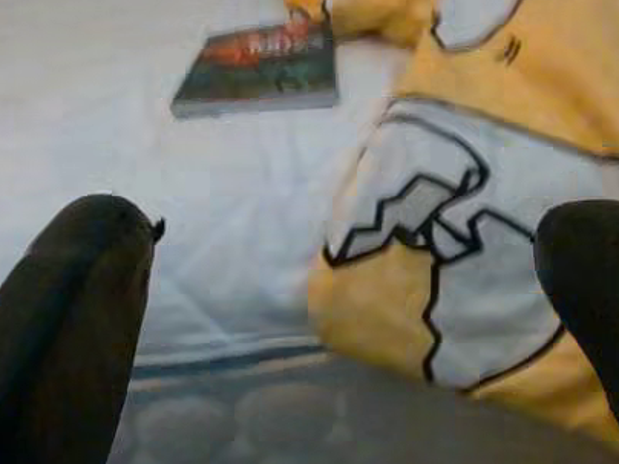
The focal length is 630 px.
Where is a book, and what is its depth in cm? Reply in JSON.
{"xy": [259, 62], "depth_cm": 59.7}
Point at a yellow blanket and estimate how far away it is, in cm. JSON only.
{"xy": [584, 126], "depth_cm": 43.1}
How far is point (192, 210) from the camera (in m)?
0.435
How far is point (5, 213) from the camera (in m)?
0.444
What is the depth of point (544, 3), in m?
0.507
